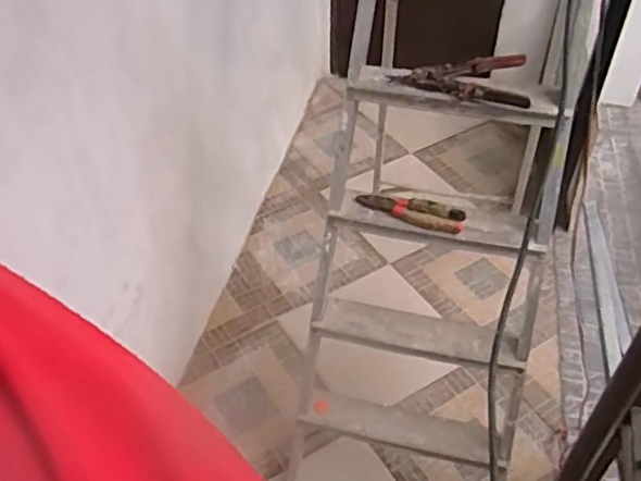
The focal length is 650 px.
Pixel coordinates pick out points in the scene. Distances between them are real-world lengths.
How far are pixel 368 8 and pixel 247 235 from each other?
4.220ft

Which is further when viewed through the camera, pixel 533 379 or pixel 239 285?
pixel 239 285

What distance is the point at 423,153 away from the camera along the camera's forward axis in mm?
2606

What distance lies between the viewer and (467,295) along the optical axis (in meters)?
2.04

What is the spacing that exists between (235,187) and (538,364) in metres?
1.13

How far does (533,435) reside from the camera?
1668mm

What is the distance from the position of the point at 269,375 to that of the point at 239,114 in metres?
0.99

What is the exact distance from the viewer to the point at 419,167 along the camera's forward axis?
8.126 feet

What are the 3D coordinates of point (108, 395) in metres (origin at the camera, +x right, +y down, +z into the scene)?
(-0.068, 0.049, 0.206)

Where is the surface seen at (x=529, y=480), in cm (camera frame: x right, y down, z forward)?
(50.6, 57.9, 157.0)

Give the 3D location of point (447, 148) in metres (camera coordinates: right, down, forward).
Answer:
(0.514, -0.372, 2.633)

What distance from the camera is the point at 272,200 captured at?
238.1 centimetres

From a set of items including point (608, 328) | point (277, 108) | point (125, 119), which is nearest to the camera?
point (125, 119)

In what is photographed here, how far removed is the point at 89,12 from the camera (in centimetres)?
103.7

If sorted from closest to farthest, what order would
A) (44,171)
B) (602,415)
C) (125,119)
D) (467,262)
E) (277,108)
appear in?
1. (44,171)
2. (125,119)
3. (602,415)
4. (467,262)
5. (277,108)

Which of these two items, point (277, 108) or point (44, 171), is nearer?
point (44, 171)

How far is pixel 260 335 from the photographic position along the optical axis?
1.93m

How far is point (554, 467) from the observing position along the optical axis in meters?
1.58

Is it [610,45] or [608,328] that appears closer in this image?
[610,45]

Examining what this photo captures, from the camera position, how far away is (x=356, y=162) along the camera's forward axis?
254.8cm

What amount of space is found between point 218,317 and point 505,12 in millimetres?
1731

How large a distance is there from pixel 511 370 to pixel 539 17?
1871 mm

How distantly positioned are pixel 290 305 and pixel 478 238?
92.5cm
